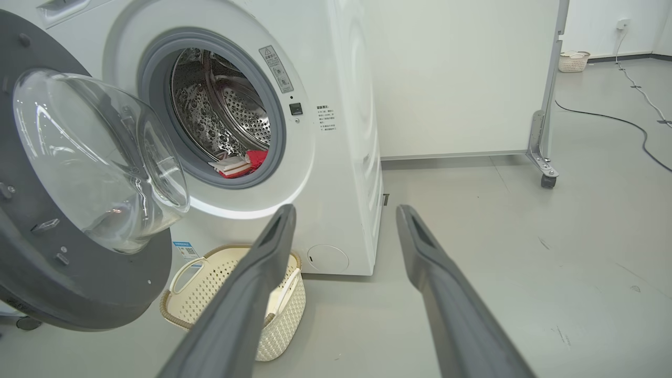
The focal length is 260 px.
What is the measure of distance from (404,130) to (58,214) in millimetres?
996

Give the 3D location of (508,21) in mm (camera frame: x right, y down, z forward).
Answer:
(521, -487, 751)

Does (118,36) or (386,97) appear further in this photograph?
(386,97)

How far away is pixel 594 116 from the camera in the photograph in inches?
50.60

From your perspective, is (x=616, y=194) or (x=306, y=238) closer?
(x=306, y=238)

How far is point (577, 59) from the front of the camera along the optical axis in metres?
2.02

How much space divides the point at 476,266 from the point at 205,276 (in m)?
0.69

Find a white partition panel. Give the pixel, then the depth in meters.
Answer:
(461,79), 0.878 meters

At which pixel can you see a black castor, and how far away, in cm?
(548,180), 85.9 cm

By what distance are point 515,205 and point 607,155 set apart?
1.796 ft

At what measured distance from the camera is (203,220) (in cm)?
65.5

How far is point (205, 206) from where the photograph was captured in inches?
25.27

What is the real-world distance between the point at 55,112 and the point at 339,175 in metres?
0.40

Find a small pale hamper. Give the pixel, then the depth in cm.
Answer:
[573,61], 204.1 cm

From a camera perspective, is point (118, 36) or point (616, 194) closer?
point (118, 36)

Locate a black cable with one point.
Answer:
(633, 124)

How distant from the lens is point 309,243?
2.047 feet

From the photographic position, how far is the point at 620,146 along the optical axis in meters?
1.02

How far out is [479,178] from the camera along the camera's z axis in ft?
3.28

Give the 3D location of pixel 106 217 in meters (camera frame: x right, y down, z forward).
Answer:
(-0.277, 0.038, 0.313)

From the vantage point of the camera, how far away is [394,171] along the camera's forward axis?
115.3cm
